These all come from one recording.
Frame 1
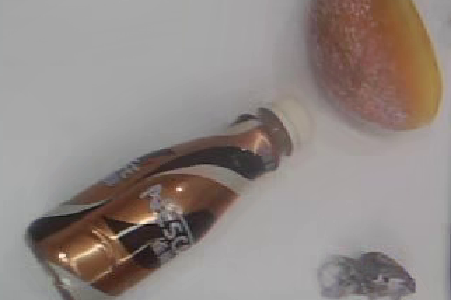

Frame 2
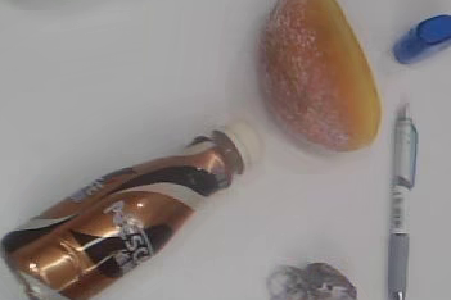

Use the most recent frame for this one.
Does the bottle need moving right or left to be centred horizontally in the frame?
right
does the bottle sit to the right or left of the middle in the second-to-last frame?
left
